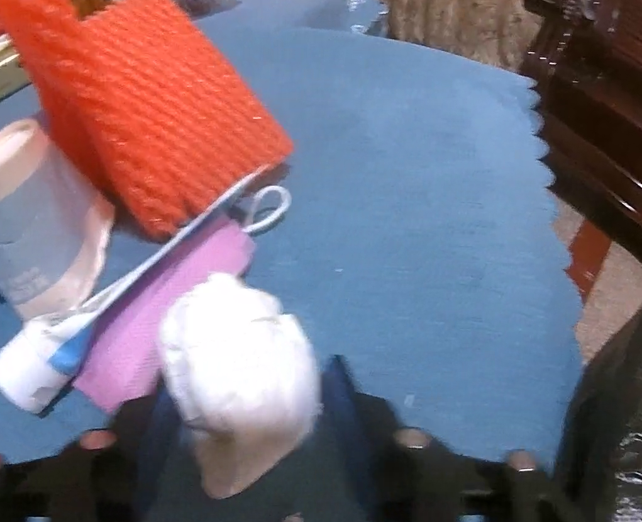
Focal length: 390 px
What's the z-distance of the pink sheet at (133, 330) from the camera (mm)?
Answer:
117 mm
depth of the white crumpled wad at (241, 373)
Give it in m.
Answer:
0.09 m
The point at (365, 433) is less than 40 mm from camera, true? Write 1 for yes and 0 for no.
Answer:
0
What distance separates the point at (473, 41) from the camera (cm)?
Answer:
172 cm
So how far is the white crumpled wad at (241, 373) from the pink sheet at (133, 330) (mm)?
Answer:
49 mm
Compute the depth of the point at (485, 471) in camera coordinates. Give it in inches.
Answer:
3 in
